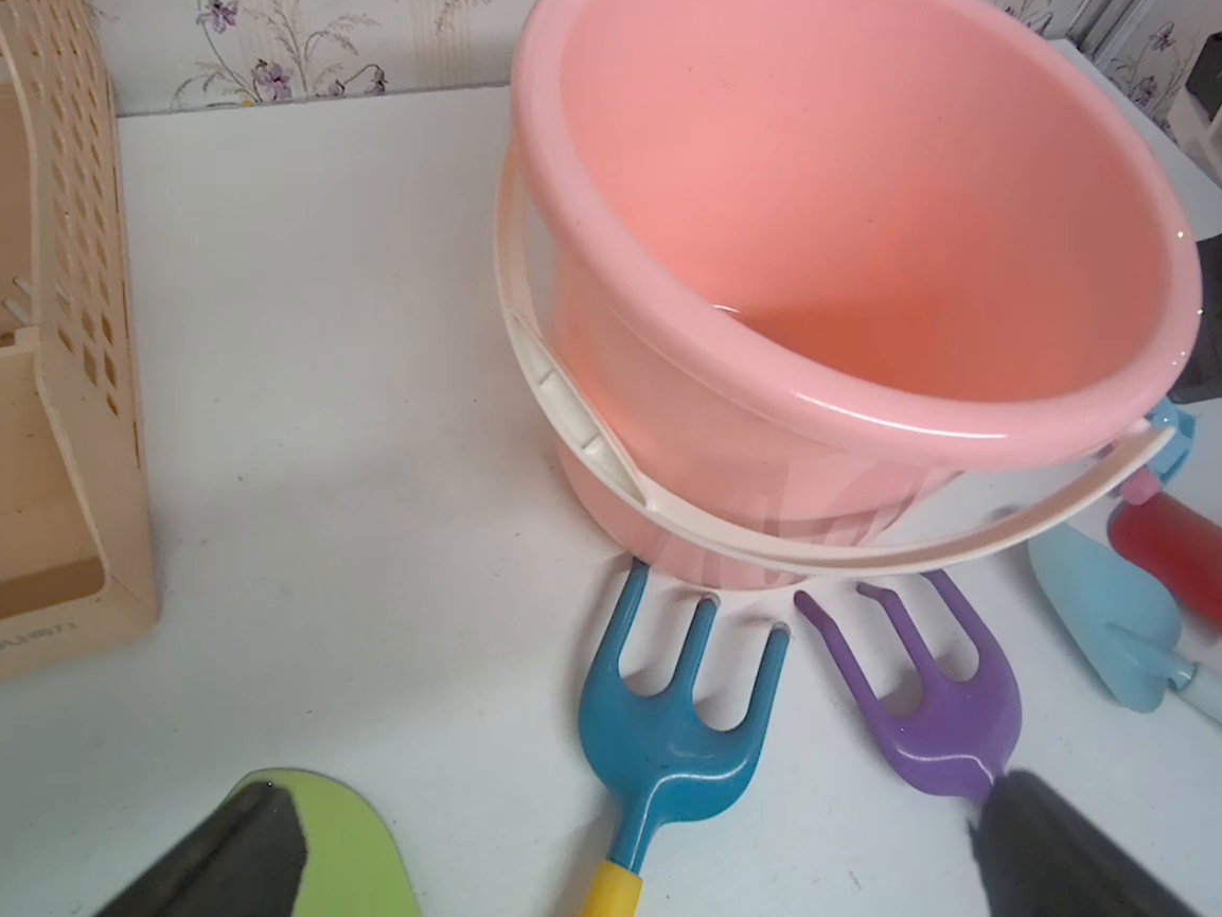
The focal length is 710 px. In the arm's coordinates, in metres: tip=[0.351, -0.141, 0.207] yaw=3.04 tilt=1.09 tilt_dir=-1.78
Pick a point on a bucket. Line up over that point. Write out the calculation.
Bucket: at (880, 287)
Where the gripper would land: (533, 890)
Error right in the image ≈ 0.142 m
Error up in the image ≈ 0.228 m
Image right, in the arm's axes = (cos(yaw), sin(yaw)) = (cos(3.04), sin(3.04)) = (-0.995, 0.101)
Image up, in the arm's axes = (-sin(yaw), cos(yaw)) = (-0.101, -0.995)
Move = error right × image right + error up × image up = 0.142 × (-0.995, 0.101) + 0.228 × (-0.101, -0.995) = (-0.164, -0.213) m
New position = tip + move = (0.351, -0.141) + (-0.164, -0.213) = (0.187, -0.354) m
Distance to move = √((-0.164)² + (-0.213)²) = 0.269 m
Lined up to begin with (within 0.02 m)? 0.269 ≥ 0.02, so no
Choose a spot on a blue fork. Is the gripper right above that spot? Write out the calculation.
Blue fork: at (674, 769)
Where the gripper would land: (533, 890)
Error right in the image ≈ 0.048 m
Error up in the image ≈ 0.035 m
Image right, in the arm's axes = (cos(yaw), sin(yaw)) = (cos(3.04), sin(3.04)) = (-0.995, 0.101)
Image up, in the arm's axes = (-sin(yaw), cos(yaw)) = (-0.101, -0.995)
Move = error right × image right + error up × image up = 0.048 × (-0.995, 0.101) + 0.035 × (-0.101, -0.995) = (-0.051, -0.030) m
New position = tip + move = (0.351, -0.141) + (-0.051, -0.030) = (0.300, -0.171) m
Distance to move = √((-0.051)² + (-0.030)²) = 0.059 m
Lined up (within 0.02 m)? 0.059 ≥ 0.02, so no
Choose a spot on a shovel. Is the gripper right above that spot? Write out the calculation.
Shovel: at (1119, 614)
Where the gripper would land: (533, 890)
Error right in the image ≈ 0.281 m
Error up in the image ≈ 0.109 m
Image right, in the arm's axes = (cos(yaw), sin(yaw)) = (cos(3.04), sin(3.04)) = (-0.995, 0.101)
Image up, in the arm's axes = (-sin(yaw), cos(yaw)) = (-0.101, -0.995)
Move = error right × image right + error up × image up = 0.281 × (-0.995, 0.101) + 0.109 × (-0.101, -0.995) = (-0.291, -0.080) m
New position = tip + move = (0.351, -0.141) + (-0.291, -0.080) = (0.060, -0.221) m
Distance to move = √((-0.291)² + (-0.080)²) = 0.302 m
Lined up (within 0.02 m)? 0.302 ≥ 0.02, so no
